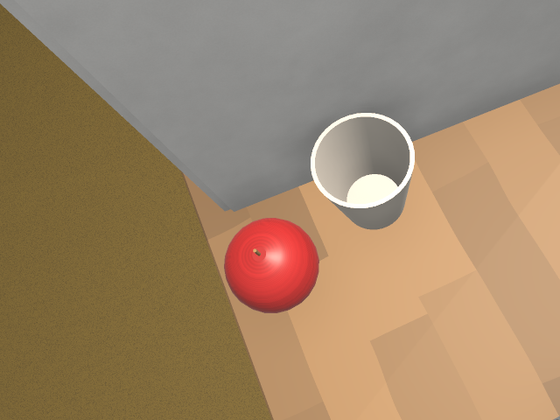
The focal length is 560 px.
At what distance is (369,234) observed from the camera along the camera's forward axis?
0.44 m

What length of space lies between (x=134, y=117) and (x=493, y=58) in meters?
0.24

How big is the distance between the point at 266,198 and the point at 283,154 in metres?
0.07

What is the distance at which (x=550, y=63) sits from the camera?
0.41 meters

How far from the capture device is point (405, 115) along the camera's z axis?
0.42 meters

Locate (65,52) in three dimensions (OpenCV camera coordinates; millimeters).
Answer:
(-103, -76, 269)

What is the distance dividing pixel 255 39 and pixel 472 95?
7.91 inches

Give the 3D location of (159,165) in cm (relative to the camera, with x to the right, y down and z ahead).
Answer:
(-33.0, -12.1, 153.7)

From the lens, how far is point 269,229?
1.314 feet

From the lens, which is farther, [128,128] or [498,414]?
[128,128]

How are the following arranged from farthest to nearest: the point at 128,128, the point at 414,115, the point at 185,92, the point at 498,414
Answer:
the point at 128,128 → the point at 414,115 → the point at 498,414 → the point at 185,92

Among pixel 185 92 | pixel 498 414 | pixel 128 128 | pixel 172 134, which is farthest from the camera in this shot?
pixel 128 128

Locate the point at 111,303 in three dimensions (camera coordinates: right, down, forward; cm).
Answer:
(-43.2, 23.9, 143.9)

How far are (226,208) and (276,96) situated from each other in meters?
0.15

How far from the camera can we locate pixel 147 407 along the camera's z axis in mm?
1326

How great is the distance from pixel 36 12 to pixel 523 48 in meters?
0.30

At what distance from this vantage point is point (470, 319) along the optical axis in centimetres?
40.4

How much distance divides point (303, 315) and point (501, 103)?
0.753ft

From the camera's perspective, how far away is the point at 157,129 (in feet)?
1.12

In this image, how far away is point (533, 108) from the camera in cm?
44.3

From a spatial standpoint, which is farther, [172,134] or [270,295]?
[270,295]

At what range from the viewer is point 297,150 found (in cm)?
41.6

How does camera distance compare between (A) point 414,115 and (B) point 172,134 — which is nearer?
(B) point 172,134
